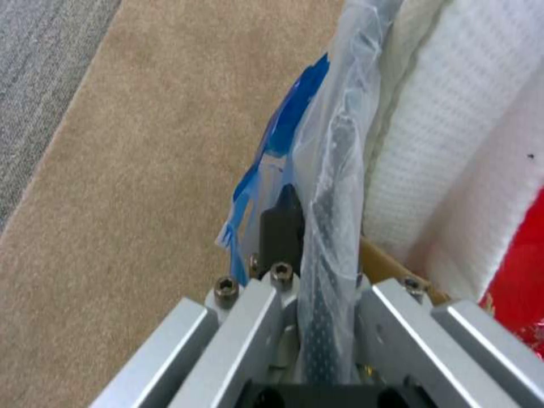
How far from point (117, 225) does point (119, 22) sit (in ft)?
1.050

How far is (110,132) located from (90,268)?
6.70 inches

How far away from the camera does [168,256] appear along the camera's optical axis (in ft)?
1.302

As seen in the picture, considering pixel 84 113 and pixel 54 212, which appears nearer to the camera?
pixel 54 212

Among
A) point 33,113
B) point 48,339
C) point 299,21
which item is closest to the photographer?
point 48,339

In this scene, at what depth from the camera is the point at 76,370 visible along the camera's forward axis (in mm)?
333

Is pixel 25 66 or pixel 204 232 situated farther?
pixel 25 66

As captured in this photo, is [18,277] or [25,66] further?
[25,66]

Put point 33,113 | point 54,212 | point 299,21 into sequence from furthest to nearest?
point 299,21
point 33,113
point 54,212

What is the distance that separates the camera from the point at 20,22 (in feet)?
1.605

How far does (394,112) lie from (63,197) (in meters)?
0.455

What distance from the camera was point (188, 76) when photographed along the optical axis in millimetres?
510

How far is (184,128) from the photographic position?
473mm

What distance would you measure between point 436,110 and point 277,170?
0.080 metres

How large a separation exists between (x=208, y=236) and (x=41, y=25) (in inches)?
17.17

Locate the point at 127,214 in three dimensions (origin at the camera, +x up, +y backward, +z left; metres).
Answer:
(-0.009, -0.406, 0.215)

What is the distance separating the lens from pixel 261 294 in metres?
0.085

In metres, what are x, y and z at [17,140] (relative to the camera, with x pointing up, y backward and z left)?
(0.076, -0.419, 0.392)

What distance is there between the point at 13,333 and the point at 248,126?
39.0cm

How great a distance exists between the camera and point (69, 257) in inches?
14.70

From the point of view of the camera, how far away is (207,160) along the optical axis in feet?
1.507

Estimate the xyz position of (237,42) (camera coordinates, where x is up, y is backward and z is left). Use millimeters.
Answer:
(249, -559, 72)

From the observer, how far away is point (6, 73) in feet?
1.482
